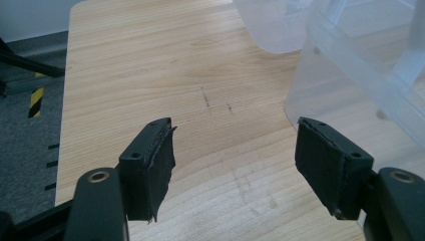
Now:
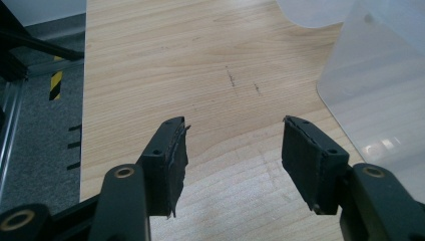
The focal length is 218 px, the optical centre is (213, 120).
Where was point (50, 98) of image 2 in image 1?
[29, 116]
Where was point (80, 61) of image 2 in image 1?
[62, 78]
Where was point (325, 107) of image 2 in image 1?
[291, 126]
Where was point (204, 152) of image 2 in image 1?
[179, 169]
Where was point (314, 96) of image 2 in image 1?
[281, 115]
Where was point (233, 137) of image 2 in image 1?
[206, 154]
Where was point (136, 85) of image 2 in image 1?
[115, 106]
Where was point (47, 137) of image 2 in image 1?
[24, 155]
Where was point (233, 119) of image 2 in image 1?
[206, 138]
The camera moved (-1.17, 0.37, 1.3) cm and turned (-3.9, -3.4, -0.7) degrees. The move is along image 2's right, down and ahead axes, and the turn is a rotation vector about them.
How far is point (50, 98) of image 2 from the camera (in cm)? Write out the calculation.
Same point in image 1: (29, 116)
Lens distortion: small
With the camera's turn undone = (29, 116) rotated by (3.9, 3.4, 0.7) degrees = (50, 100)
Shift in y = 100 - 98 = 2 px, too small to triangulate
Depth by eye ≈ 100.5 cm
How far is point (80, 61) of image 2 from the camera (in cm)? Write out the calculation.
Same point in image 1: (62, 78)
Lens distortion: small
With the camera's turn undone = (62, 78) rotated by (3.9, 3.4, 0.7) degrees = (79, 63)
Shift in y = 63 - 61 = 2 px, too small to triangulate
Depth by eye ≈ 112.0 cm
